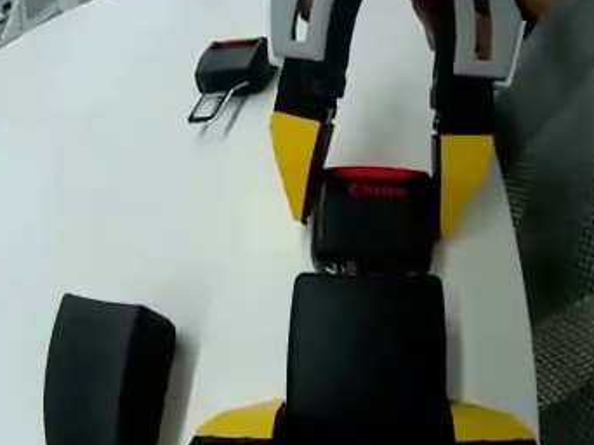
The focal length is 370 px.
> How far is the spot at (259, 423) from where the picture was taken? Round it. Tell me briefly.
From the viewpoint of this photo, the spot at (259, 423) is 4 inches away.
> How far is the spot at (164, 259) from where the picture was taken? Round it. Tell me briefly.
From the viewpoint of this photo, the spot at (164, 259) is 7 inches away.
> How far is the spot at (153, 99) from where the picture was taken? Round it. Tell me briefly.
From the viewpoint of this photo, the spot at (153, 99) is 10 inches away.
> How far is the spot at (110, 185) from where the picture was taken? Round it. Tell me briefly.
From the viewpoint of this photo, the spot at (110, 185) is 8 inches away.
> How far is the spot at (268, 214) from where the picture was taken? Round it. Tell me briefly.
From the viewpoint of this photo, the spot at (268, 214) is 7 inches away.
